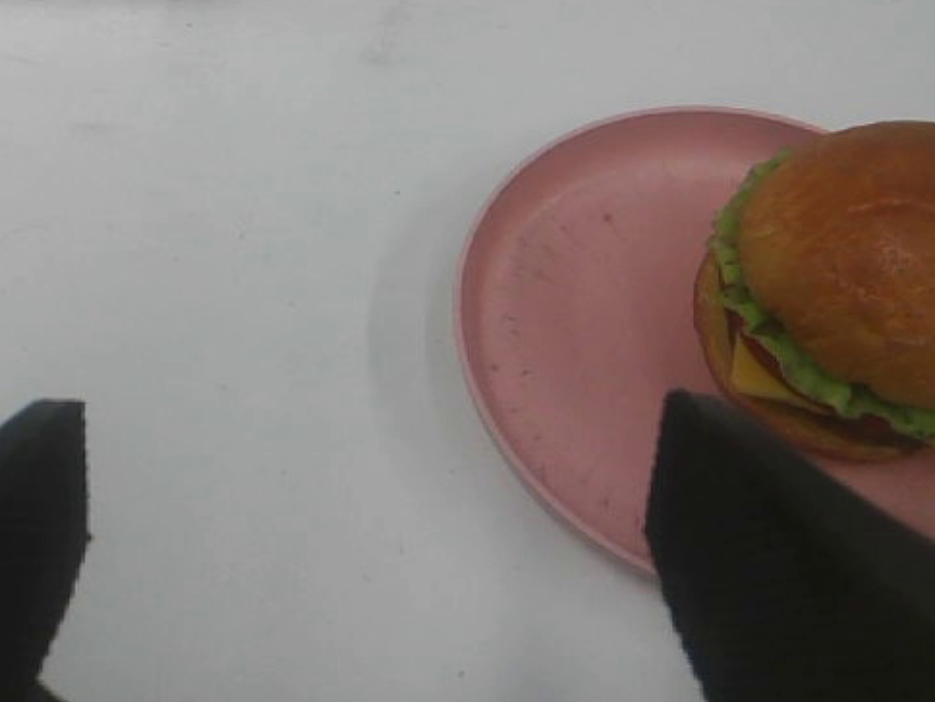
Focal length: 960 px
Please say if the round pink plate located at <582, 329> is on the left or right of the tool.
right
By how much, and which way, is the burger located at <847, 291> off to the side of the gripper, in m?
right 0.151 m
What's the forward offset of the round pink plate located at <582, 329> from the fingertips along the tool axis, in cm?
~24.4 cm
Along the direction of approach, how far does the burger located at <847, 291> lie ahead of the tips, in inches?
~6.6 in
